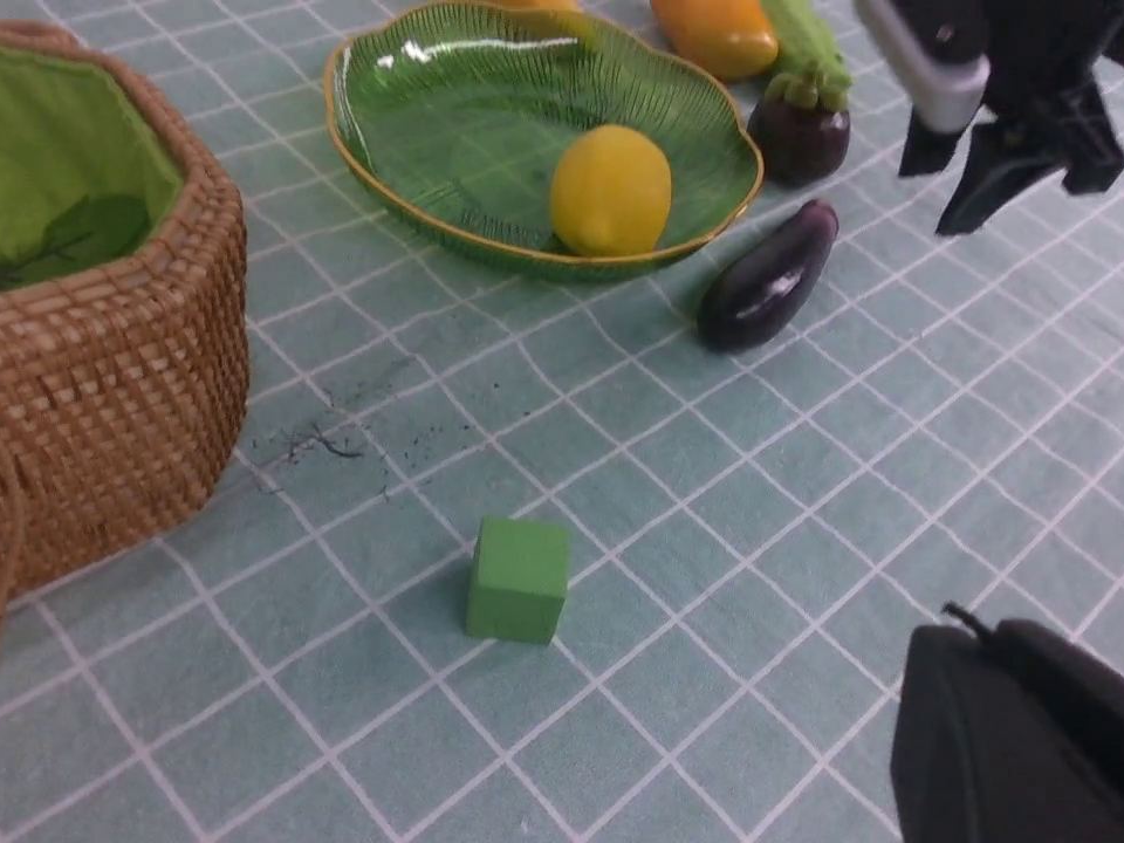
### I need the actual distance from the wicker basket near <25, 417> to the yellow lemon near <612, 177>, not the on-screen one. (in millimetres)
311 millimetres

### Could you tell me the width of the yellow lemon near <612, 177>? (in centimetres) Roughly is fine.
6 centimetres

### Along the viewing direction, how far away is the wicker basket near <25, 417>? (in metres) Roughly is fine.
0.33 metres

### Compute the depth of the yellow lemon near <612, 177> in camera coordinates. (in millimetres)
540 millimetres

